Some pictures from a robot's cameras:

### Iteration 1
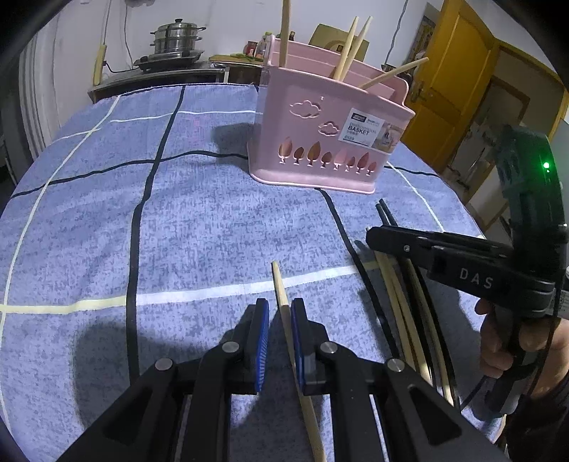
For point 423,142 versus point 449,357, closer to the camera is point 449,357.
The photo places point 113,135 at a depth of 210 mm.

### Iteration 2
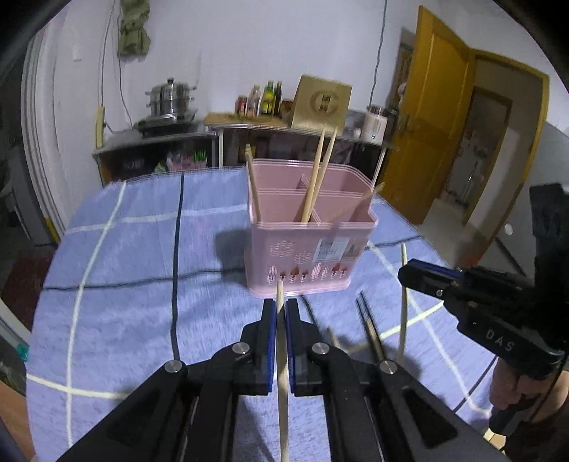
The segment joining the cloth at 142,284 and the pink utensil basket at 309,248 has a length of 227 mm.
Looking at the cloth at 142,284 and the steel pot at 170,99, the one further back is the steel pot.
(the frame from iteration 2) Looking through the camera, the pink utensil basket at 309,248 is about 239 mm away.
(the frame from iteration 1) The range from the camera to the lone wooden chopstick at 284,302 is 133 mm.
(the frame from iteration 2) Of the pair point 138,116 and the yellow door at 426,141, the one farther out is the yellow door at 426,141.
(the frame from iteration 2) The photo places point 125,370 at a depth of 165 mm.
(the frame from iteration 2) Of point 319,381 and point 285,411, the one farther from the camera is point 285,411.
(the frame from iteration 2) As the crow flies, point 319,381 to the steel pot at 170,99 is 1324 mm.
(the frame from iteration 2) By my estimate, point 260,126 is 983 mm from the camera.
